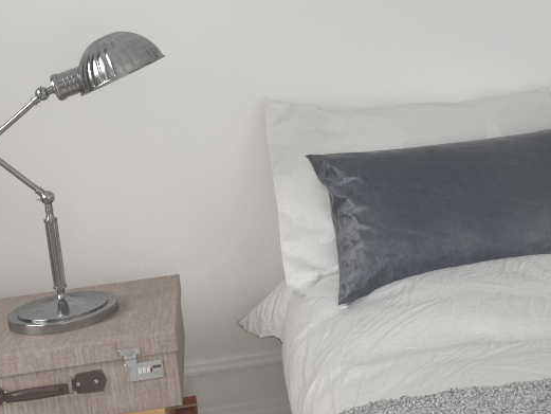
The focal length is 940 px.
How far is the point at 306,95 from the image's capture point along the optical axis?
2.87 meters

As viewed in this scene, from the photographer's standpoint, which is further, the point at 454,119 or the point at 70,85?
the point at 454,119

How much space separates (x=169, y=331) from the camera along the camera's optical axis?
223 cm

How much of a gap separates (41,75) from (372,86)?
994 millimetres

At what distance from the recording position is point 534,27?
2.89 meters

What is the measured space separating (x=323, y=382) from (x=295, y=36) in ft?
3.96

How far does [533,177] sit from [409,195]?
329mm

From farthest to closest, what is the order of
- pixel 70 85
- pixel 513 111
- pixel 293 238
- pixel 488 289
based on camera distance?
pixel 513 111 > pixel 293 238 > pixel 70 85 > pixel 488 289

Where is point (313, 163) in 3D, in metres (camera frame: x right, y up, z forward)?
(0.10, 0.12, 2.58)

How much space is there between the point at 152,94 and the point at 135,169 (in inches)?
9.2

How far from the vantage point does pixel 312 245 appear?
8.16ft

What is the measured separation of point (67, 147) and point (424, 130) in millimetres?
1065

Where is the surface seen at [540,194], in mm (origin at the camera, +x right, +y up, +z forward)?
(673, 31, 2343)

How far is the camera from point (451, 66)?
290 cm

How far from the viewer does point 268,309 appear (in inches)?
107

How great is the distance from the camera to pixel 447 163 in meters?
2.43

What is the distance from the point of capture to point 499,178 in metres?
2.38

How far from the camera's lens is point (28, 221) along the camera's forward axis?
2878 millimetres

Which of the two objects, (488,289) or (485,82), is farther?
(485,82)

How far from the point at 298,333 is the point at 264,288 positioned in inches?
26.4

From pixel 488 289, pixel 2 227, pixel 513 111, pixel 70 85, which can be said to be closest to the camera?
pixel 488 289

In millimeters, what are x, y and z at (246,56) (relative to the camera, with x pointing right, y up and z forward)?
(-87, 456, 2837)

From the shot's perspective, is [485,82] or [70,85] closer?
[70,85]
